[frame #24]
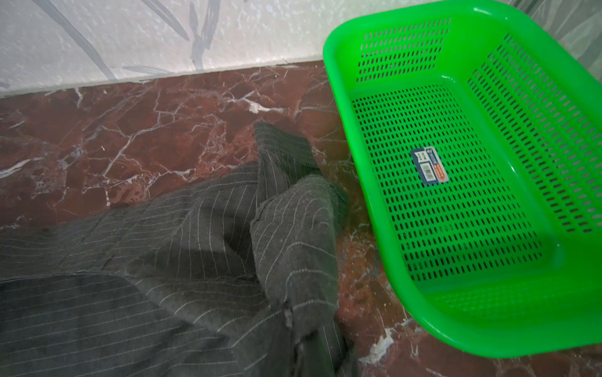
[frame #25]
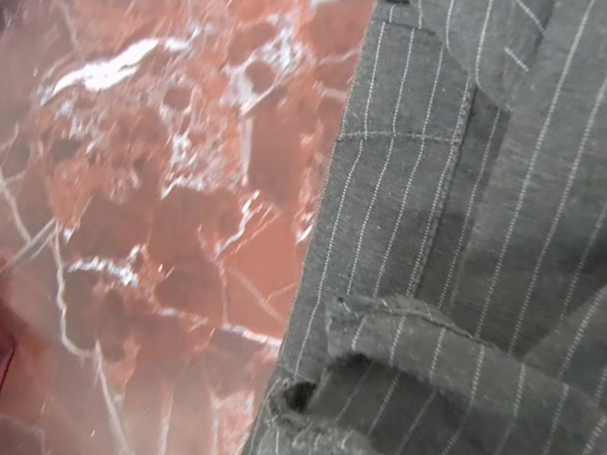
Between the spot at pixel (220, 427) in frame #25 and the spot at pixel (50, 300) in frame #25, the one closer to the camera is the spot at pixel (220, 427) in frame #25.
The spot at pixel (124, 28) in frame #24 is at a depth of 39.7 cm.
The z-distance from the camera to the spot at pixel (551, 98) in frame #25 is 12.9 cm.
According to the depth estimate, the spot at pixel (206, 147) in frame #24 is 35.9 cm from the camera.
